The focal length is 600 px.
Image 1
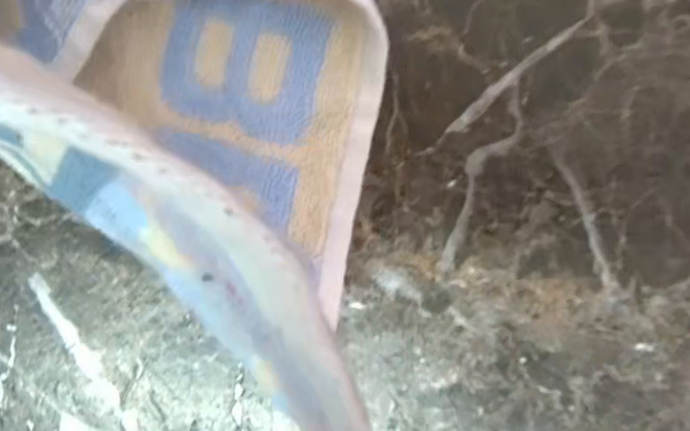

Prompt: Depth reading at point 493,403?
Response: Roughly 17.0 centimetres from the viewpoint.

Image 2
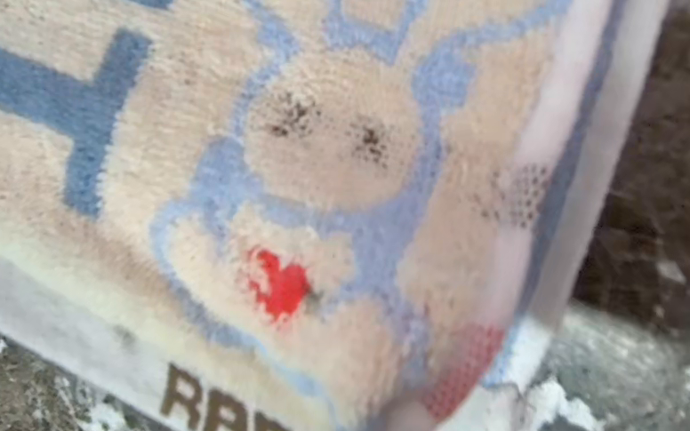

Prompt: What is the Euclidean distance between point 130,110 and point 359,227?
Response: Around 5.0 centimetres.

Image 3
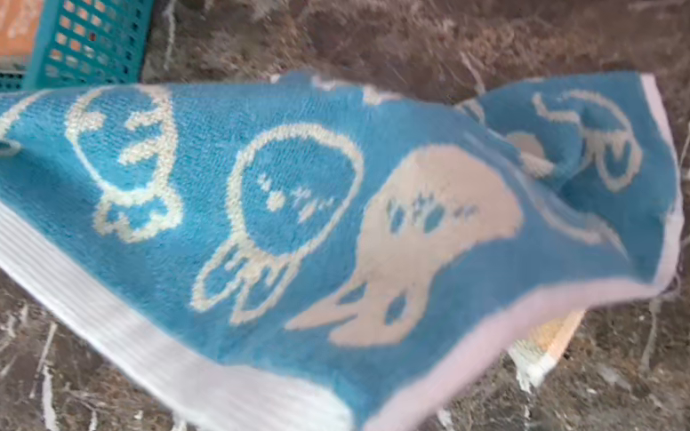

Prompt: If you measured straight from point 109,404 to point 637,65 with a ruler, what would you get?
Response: Looks like 40.2 centimetres.

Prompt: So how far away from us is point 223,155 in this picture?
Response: About 18.3 centimetres.

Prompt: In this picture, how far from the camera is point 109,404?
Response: Looks like 45.1 centimetres.

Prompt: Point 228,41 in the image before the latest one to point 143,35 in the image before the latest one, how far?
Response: approx 1.9 centimetres

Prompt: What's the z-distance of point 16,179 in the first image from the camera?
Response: 16.8 centimetres from the camera.

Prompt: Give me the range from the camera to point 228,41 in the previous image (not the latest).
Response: 11.0 centimetres.

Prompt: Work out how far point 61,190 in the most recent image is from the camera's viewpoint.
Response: Looks like 20.2 centimetres.

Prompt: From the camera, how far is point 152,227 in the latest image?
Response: Depth: 18.7 centimetres.

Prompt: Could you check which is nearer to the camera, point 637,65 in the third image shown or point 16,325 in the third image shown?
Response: Pretty sure it's point 637,65 in the third image shown.

